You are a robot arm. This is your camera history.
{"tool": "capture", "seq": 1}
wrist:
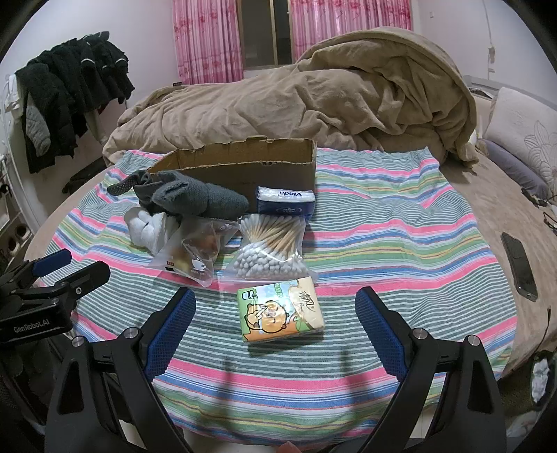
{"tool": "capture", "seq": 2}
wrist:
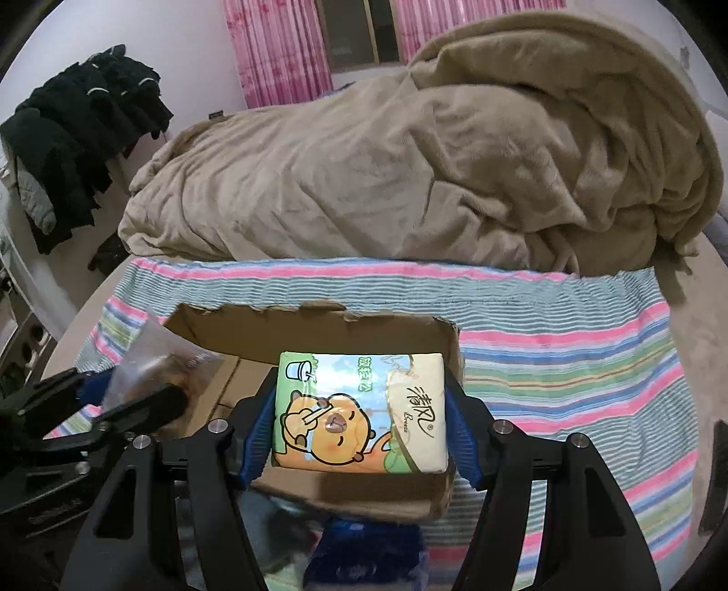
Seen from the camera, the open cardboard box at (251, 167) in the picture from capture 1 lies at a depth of two hundred thirty-six millimetres.
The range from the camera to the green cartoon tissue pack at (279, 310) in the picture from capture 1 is one hundred fifty-five millimetres.
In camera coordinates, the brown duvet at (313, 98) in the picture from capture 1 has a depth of four hundred twenty-four millimetres.
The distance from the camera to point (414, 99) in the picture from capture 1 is three hundred forty-eight millimetres.
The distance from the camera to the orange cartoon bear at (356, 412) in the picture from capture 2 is eighty-eight millimetres.
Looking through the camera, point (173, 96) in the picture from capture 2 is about one thousand three hundred sixty-nine millimetres away.
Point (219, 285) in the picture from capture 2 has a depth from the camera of three hundred thirty-six millimetres.
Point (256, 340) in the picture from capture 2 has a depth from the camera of two hundred thirty-four millimetres.
